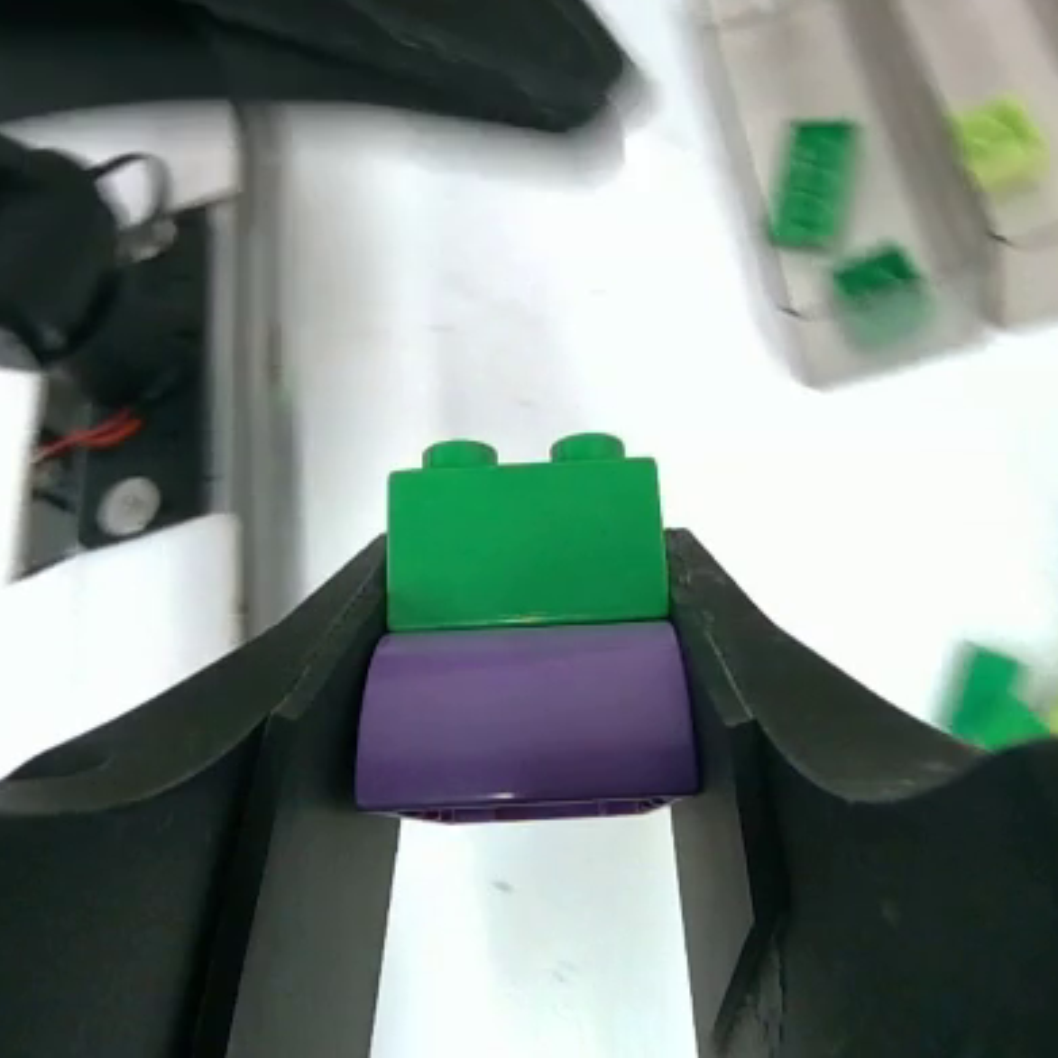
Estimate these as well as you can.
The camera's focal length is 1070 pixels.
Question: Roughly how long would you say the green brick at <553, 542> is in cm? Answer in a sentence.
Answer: The object referred to as the green brick at <553, 542> is roughly 3.1 cm long.

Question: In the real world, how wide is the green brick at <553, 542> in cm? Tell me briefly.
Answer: The width of the green brick at <553, 542> is 1.9 cm.

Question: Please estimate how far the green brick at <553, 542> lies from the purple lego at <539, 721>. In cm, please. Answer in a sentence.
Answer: A straight line from the green brick at <553, 542> to the purple lego at <539, 721> would be 2.3 cm long.

